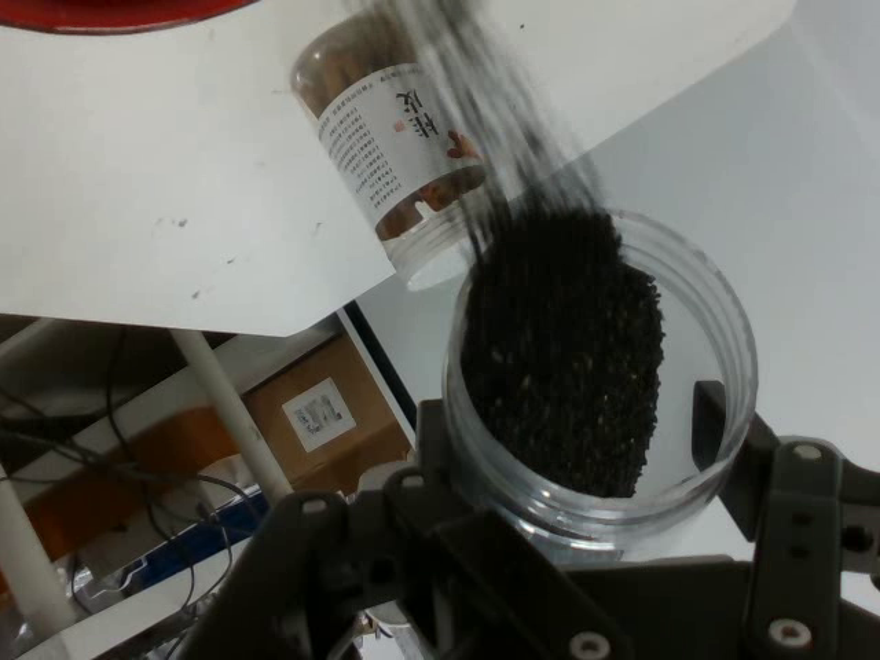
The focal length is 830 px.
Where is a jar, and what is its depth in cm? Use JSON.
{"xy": [407, 164], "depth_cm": 37.4}
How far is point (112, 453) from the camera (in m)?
1.34
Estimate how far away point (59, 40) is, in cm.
30.0
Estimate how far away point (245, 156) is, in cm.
45.4
